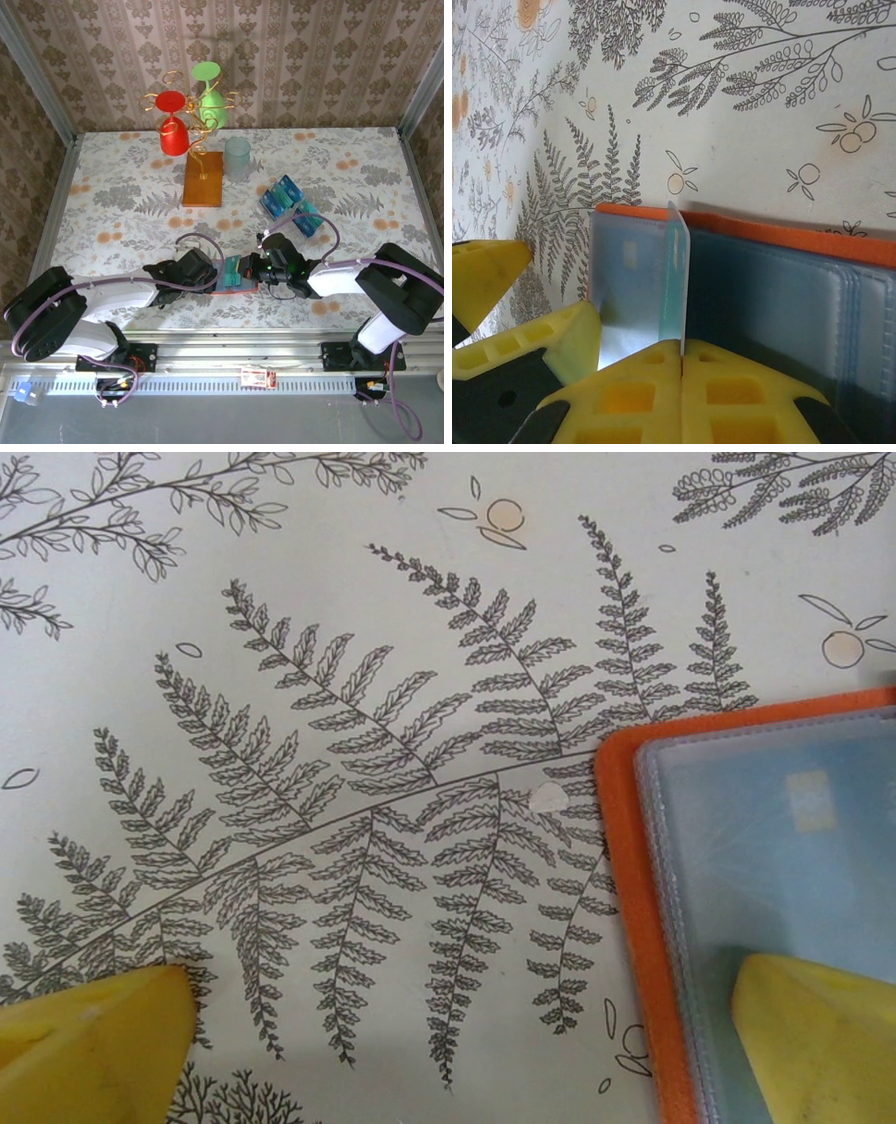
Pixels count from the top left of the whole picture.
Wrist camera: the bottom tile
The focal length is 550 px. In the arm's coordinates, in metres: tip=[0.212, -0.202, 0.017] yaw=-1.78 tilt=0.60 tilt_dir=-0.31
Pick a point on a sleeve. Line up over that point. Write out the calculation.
Sleeve: pixel (784, 858)
Spot straight below the gripper: (460, 982)
Offset right in the picture ≈ 0.060 m
Offset up in the picture ≈ 0.021 m
Picture right, in the arm's axes = (cos(yaw), sin(yaw)) = (cos(-1.78), sin(-1.78)) = (-0.208, -0.978)
Picture up, in the arm's axes = (-sin(yaw), cos(yaw)) = (0.978, -0.208)
Move = offset right · picture right + offset up · picture up = 0.060 · (-0.208, -0.978) + 0.021 · (0.978, -0.208) = (0.008, -0.063) m
Target = tip + move = (0.212, -0.202) + (0.008, -0.063) = (0.220, -0.265) m
Distance to move = √(0.008² + (-0.063)²) = 0.064 m
Already lined up (within 0.02 m)? 0.064 ≥ 0.02, so no
